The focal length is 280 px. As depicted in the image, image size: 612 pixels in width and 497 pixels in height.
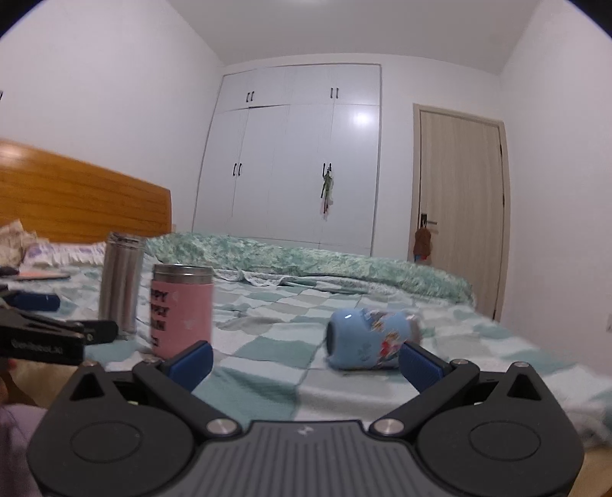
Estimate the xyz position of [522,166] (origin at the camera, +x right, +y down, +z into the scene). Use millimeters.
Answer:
(1847, -929, 1748)

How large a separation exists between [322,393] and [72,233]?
1741 mm

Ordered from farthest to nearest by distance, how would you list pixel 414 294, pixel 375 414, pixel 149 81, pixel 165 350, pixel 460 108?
pixel 460 108, pixel 149 81, pixel 414 294, pixel 165 350, pixel 375 414

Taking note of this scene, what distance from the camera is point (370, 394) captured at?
0.27 metres

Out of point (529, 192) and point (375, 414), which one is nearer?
point (375, 414)

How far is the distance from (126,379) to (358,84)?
9.552 ft

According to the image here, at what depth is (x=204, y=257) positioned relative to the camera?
1.31m

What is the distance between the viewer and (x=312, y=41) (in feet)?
7.04

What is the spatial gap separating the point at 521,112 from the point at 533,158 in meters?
0.49

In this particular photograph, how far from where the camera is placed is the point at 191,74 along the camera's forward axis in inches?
81.67

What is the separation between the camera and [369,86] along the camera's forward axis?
7.281ft

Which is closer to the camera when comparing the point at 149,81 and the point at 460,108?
the point at 149,81

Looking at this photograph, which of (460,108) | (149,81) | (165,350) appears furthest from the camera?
(460,108)

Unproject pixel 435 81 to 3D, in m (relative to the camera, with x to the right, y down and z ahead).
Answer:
(1.272, -1.888, 2.072)

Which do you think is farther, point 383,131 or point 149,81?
point 383,131

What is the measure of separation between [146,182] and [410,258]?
86.02 inches

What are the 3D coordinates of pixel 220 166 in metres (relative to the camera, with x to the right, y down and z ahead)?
(-0.828, -1.069, 2.560)

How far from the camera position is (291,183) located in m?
2.40

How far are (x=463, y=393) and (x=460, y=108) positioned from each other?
9.558 ft

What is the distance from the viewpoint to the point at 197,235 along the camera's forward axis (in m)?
1.48

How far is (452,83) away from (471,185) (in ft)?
3.66

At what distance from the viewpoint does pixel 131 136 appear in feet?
5.42

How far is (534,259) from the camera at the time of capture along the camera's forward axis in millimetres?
1622
